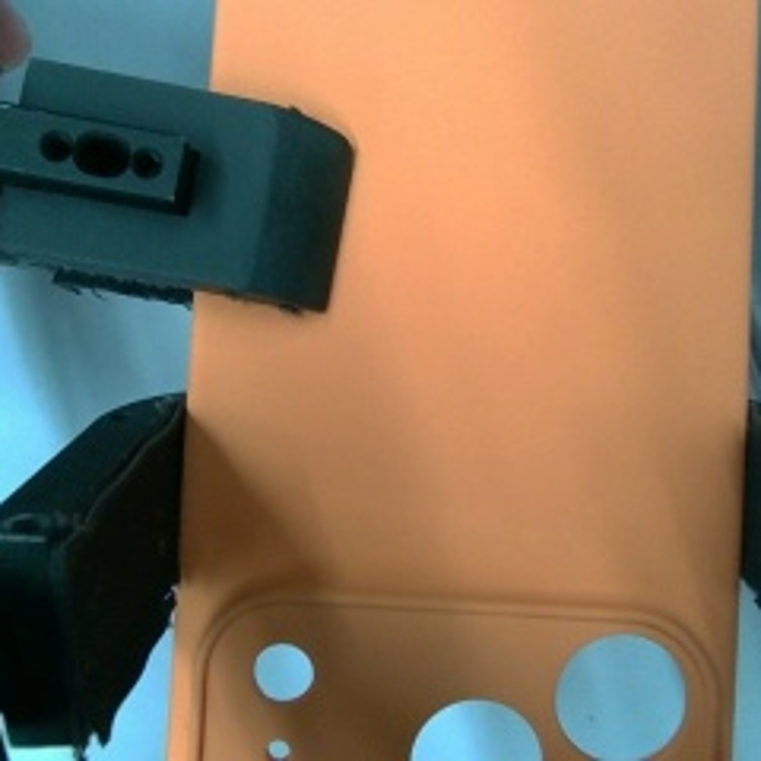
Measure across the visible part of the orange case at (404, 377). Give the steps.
Physical span: about 6.6 cm
Endpoints: (192, 368), (743, 392)
Span in pixels = sqrt((743 - 192)^2 + (392 - 368)^2) = 552 px
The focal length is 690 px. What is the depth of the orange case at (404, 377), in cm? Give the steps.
Distance from the camera = focal length * physical span / span in pixels = 690 * 6.6 / 552 = 8.2 cm
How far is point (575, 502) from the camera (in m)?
0.081
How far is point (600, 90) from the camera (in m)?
0.080
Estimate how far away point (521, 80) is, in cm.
8.0
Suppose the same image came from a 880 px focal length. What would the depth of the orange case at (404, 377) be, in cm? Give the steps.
Distance from the camera = focal length * physical span / span in pixels = 880 * 6.6 / 552 = 10.5 cm
